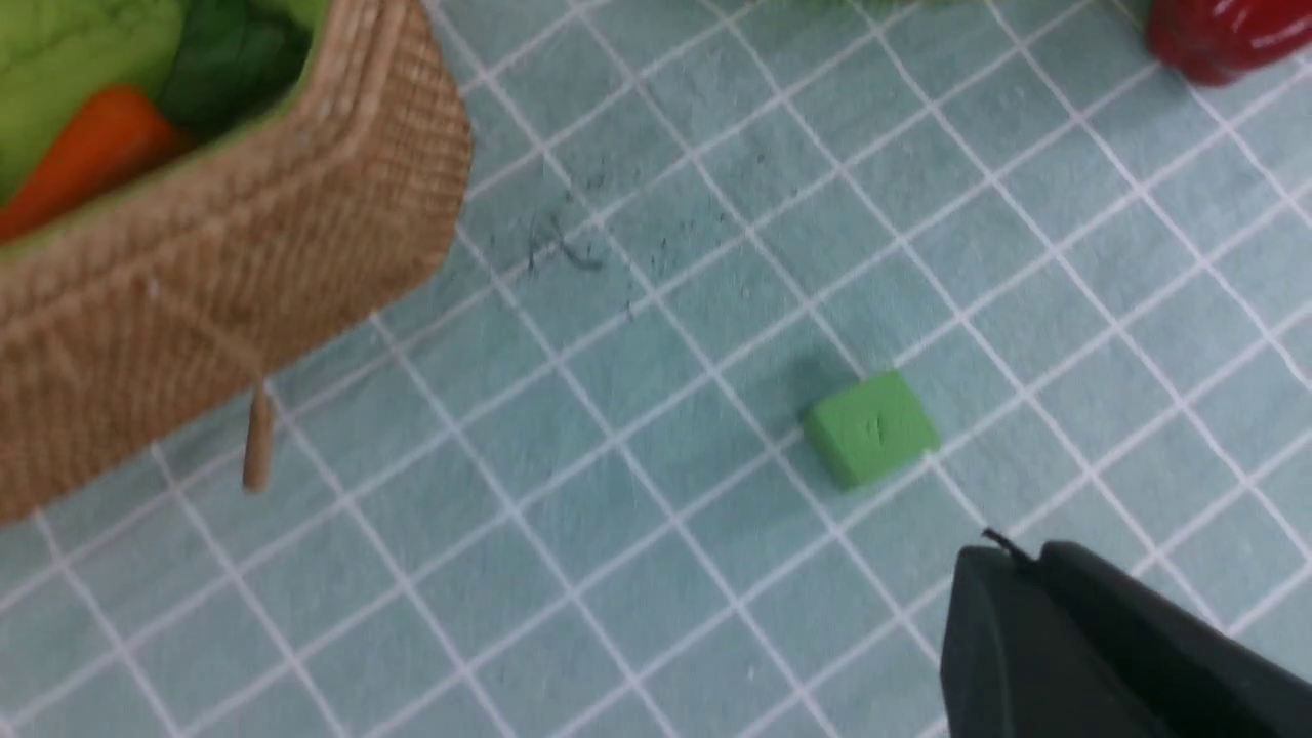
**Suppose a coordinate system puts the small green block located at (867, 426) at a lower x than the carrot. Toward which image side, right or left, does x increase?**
left

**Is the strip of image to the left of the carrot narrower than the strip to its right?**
yes

